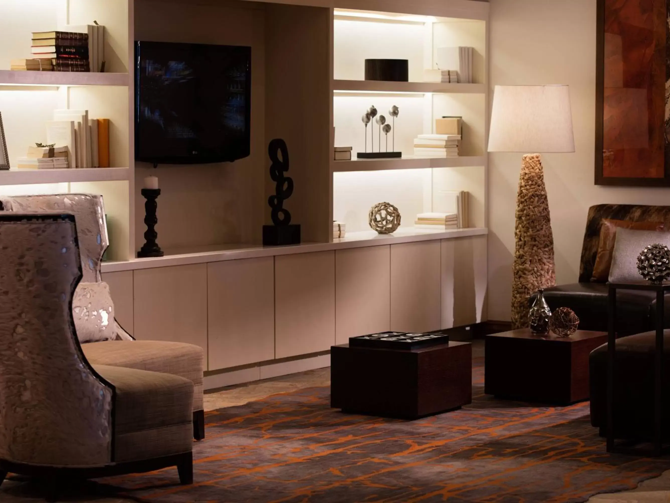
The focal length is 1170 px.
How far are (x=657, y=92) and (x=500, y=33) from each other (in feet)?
4.24

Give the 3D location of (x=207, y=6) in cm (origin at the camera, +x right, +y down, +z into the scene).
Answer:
(-76, -145, 698)

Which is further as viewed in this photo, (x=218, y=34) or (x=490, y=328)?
(x=490, y=328)

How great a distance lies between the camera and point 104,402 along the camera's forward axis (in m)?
4.17

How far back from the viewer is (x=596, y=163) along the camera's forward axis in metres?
7.79

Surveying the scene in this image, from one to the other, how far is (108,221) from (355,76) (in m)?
2.49

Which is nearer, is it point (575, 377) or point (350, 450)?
point (350, 450)

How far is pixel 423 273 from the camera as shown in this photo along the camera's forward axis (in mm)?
7785

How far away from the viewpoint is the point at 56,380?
4125 mm

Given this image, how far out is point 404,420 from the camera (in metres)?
5.60

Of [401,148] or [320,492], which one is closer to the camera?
[320,492]

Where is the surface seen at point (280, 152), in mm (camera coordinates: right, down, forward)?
(-334, -611, 7265)

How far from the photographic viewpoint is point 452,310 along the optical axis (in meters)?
8.06

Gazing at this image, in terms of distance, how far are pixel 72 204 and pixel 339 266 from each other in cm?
229

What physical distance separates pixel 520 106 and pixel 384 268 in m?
1.32

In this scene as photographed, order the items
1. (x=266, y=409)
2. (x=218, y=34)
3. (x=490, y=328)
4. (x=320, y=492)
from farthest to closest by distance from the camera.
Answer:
(x=490, y=328), (x=218, y=34), (x=266, y=409), (x=320, y=492)

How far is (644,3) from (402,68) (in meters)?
1.60

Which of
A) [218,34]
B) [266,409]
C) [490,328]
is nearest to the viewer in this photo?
[266,409]

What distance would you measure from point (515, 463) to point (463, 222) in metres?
3.74

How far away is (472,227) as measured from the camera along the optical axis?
838cm

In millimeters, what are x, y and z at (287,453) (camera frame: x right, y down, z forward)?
(-200, 847, 4947)

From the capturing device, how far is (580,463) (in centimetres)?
473

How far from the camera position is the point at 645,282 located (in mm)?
4869
